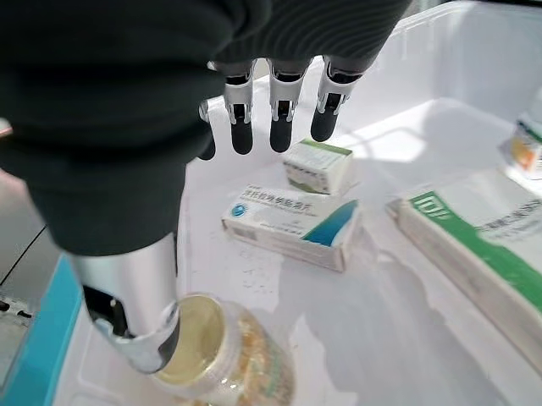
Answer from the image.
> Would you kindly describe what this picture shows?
A black and silver robotic hand reaches over a white plastic bin holding several printed cartons and a jar with a yellowish lid.
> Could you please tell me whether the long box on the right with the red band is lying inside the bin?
It is lying inside the bin, but its band is green rather than red.
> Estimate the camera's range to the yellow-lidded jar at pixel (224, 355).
Roughly 112 millimetres from the viewpoint.
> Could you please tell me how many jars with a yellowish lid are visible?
Just one.
